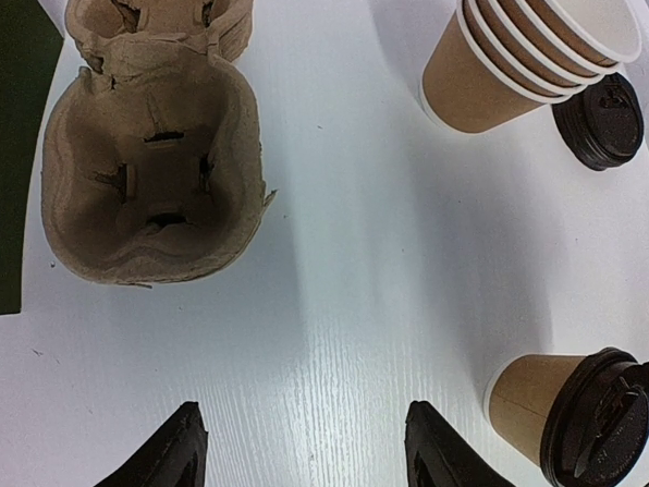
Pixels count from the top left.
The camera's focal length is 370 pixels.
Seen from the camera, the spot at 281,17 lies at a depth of 10 inches.
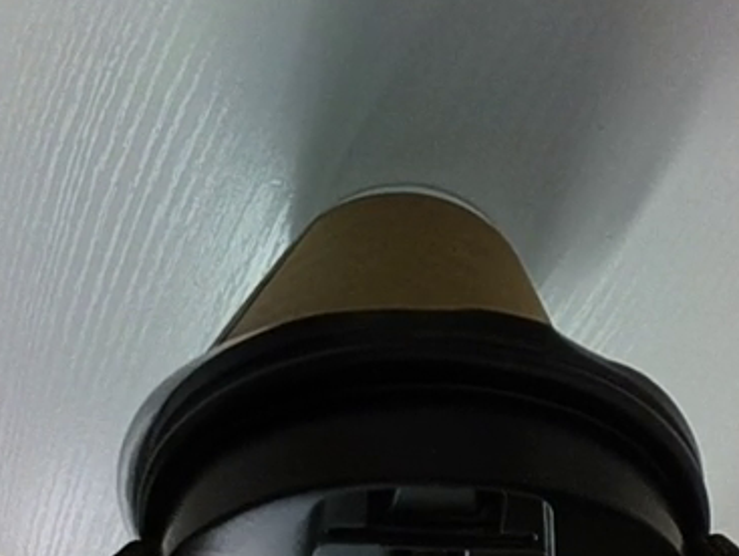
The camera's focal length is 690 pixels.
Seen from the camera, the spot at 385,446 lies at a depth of 3 inches.
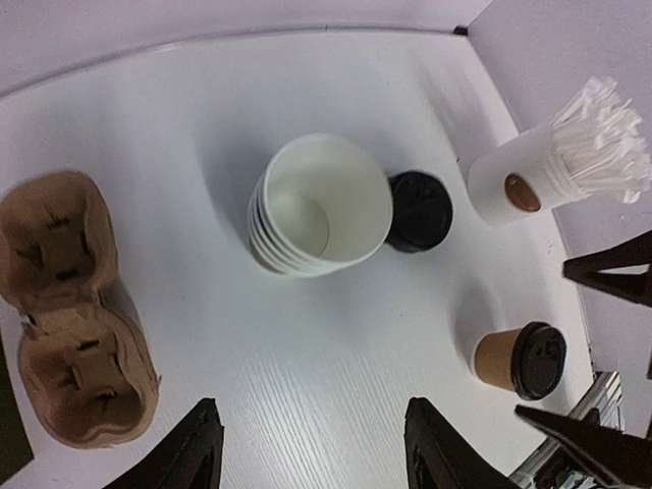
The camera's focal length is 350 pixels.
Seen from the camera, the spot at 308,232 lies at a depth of 12 inches.
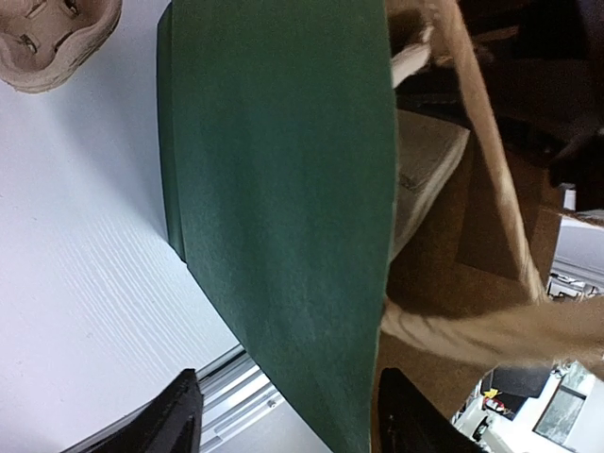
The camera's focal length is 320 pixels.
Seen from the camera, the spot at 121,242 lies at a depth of 10 inches.
